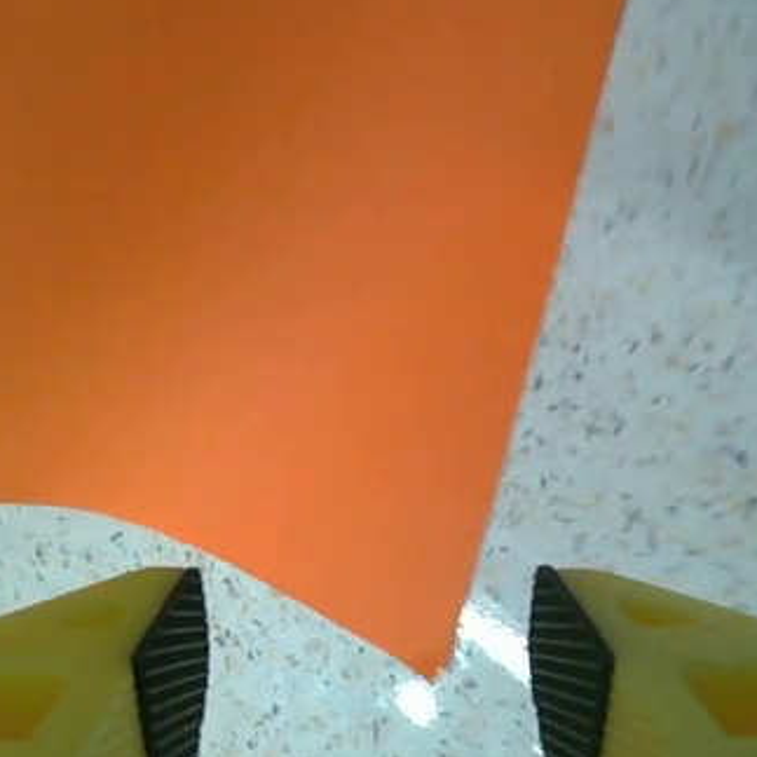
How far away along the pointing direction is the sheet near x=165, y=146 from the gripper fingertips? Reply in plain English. For the fingertips to be even with the sheet near x=165, y=146, the arm must advance 123 mm.
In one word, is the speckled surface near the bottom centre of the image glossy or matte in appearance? Glossy
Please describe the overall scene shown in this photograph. A flat orange sheet with one pointed corner extends across the upper left and centre of the view, above a pale speckled surface. Two yellow gripper fingers with black ridged pads appear at the lower left and lower right, on either side of the sheet's corner. Bright reflections are visible on the surface near that corner.
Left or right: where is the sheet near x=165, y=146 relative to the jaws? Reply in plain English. To line up with the sheet near x=165, y=146, the gripper must shift left.
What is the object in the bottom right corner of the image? A yellow gripper finger with a black ridged pad
